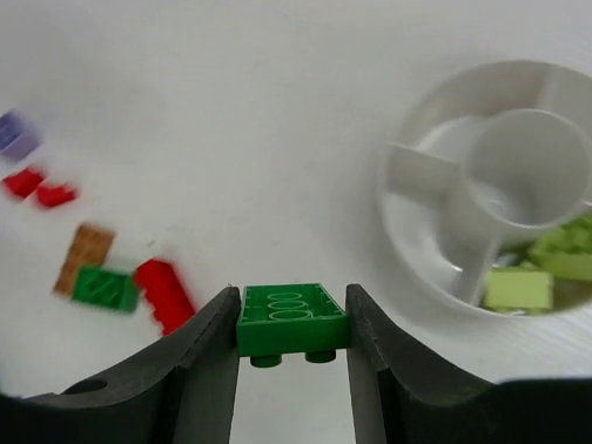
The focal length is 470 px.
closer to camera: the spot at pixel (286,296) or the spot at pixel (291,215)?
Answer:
the spot at pixel (286,296)
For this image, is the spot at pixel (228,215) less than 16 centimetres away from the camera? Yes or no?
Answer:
No.
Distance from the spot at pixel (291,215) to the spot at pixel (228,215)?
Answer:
Just about 5.3 centimetres.
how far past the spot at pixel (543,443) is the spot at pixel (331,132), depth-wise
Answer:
Roughly 34.9 centimetres farther from the camera.
